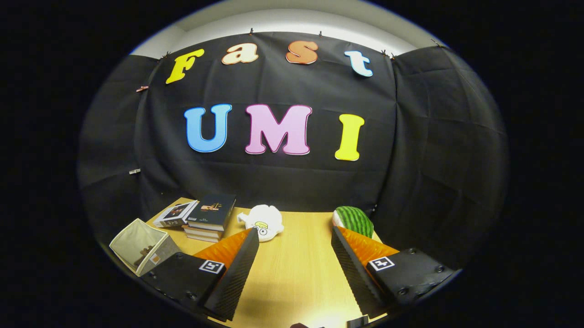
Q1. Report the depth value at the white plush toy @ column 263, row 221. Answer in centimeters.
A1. 54

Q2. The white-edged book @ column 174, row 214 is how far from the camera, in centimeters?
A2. 48

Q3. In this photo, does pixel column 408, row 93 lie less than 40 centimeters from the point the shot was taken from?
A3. Nope.

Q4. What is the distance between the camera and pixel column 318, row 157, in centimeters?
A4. 86

